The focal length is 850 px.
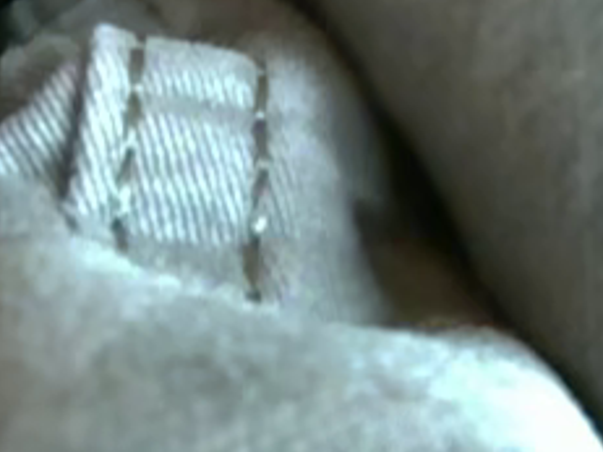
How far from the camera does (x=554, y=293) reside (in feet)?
0.321

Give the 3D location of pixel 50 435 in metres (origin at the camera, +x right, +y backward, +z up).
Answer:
(-0.021, -0.073, -0.018)

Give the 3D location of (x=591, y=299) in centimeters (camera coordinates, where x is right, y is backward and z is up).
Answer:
(3.3, -9.6, -0.8)

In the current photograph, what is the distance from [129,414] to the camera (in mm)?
74

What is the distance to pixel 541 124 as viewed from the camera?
9.7cm

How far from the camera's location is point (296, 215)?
0.326ft

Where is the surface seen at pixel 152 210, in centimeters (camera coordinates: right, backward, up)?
(-1.6, -9.5, 0.2)

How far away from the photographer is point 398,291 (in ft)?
0.322

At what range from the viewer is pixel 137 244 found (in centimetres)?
9.3

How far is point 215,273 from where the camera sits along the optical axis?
0.302 ft

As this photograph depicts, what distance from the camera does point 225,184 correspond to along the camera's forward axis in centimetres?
10.0

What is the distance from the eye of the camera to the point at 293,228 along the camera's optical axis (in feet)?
0.322
